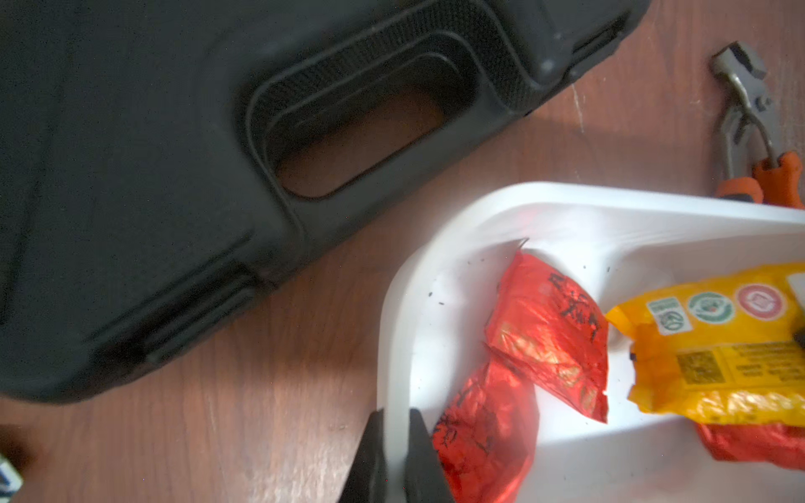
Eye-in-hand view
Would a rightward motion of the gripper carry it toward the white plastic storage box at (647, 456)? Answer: Yes
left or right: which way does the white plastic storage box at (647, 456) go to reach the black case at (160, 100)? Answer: Left
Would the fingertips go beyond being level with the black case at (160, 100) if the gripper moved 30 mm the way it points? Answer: Yes
